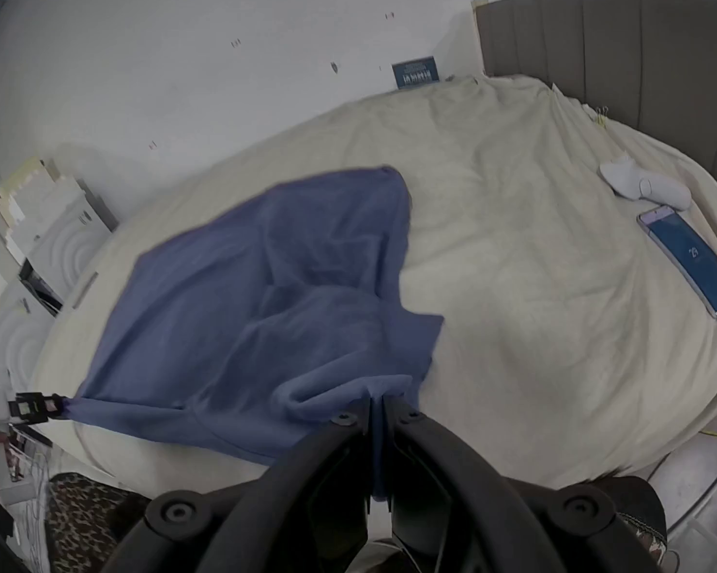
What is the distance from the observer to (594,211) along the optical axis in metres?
0.222

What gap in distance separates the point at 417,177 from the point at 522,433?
0.342 m

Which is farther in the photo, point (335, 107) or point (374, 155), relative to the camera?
point (335, 107)

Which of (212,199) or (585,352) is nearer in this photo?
(585,352)

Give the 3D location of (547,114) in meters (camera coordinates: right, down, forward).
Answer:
(0.350, -0.325, 0.366)

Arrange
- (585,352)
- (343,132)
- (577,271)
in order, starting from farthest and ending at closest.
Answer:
1. (343,132)
2. (577,271)
3. (585,352)

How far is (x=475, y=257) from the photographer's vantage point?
25.0 centimetres

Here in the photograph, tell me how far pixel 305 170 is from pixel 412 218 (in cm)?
31.3

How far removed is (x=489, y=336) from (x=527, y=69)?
775 mm

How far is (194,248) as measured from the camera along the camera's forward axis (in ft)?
1.498

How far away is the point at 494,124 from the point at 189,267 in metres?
0.594

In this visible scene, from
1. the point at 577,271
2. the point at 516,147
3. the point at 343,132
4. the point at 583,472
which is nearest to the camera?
the point at 583,472

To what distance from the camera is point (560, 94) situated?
38.9 centimetres

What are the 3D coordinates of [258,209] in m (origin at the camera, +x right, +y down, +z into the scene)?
(-0.172, -0.129, 0.438)

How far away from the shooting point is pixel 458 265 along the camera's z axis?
0.252m

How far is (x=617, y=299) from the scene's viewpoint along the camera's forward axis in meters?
0.164

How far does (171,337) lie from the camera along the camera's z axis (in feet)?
1.060

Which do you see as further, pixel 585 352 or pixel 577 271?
pixel 577 271

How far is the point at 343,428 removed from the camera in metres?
0.082

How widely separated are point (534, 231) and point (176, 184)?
62.77 inches

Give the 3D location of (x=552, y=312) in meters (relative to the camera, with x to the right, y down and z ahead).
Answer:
(0.157, 0.022, 0.187)

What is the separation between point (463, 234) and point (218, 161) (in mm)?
1309

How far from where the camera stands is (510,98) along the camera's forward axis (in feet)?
1.529
